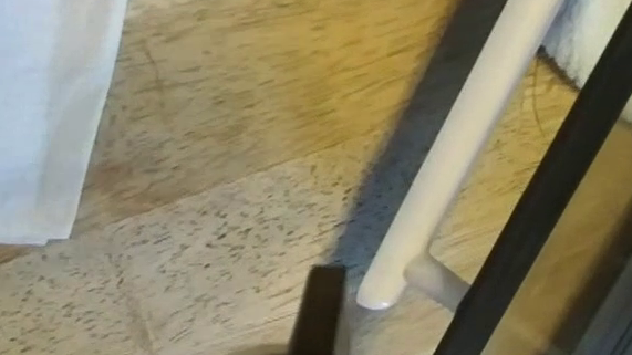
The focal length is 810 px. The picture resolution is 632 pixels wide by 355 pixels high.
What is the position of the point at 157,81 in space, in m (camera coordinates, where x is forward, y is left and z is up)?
(0.244, 0.045, 0.028)

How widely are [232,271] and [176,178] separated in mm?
47

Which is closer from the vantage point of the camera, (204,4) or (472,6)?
(204,4)

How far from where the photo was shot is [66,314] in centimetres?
27.0

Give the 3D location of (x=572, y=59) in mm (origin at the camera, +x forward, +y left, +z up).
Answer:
(298, -97, 45)

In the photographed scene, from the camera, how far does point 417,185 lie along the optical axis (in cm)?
27.7

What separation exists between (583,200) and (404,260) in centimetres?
12.9

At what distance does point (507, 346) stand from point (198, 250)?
0.623 feet

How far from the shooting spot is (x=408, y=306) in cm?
34.8

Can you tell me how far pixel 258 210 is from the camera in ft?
0.931

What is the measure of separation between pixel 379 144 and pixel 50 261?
0.378 ft

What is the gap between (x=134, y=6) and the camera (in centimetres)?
23.0

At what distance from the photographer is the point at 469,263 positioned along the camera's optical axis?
0.353 meters

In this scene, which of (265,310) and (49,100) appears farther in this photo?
(265,310)

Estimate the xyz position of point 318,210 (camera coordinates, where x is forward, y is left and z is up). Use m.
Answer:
(0.296, -0.001, -0.012)

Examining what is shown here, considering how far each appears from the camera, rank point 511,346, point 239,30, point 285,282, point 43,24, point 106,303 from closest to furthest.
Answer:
point 43,24 → point 239,30 → point 106,303 → point 285,282 → point 511,346

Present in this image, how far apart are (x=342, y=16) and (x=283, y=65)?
2.5cm

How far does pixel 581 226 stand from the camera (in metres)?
0.378

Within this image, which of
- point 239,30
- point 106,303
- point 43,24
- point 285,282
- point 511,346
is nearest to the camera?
point 43,24

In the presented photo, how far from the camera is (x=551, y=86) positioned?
1.056 feet

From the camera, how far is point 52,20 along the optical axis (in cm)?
22.1

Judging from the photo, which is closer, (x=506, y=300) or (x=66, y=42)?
(x=66, y=42)

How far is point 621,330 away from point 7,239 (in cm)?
30.4
